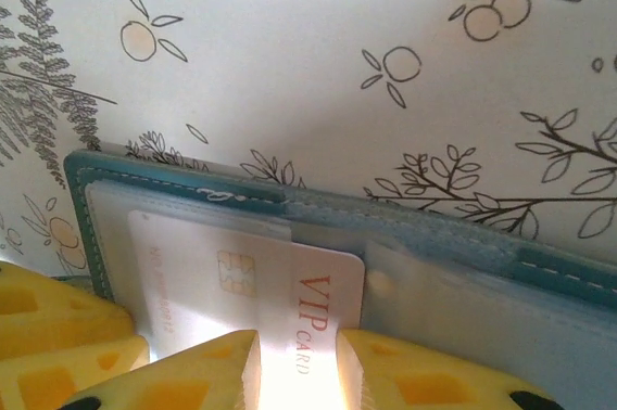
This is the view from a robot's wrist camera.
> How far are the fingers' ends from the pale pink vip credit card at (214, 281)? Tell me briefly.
My estimate: 2.5 cm.
